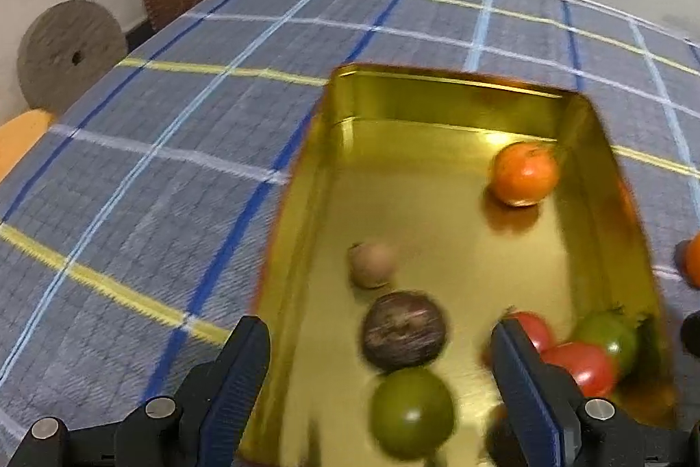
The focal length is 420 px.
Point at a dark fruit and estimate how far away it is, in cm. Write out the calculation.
Pixel: (404, 329)
Edges: (361, 334), (445, 325)
Span in pixels = √((445 − 361)² + (334 − 325)²) = 84 px
Real span ≈ 3.7 cm
Distance from the camera = focal length × real span / span in pixels = 420 × 3.7 / 84 = 18.5 cm
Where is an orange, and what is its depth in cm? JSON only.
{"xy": [526, 168], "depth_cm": 23.3}
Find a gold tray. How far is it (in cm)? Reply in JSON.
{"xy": [401, 147], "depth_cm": 28.3}
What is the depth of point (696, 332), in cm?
11.4
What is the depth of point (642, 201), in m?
0.260
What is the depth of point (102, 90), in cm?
33.9
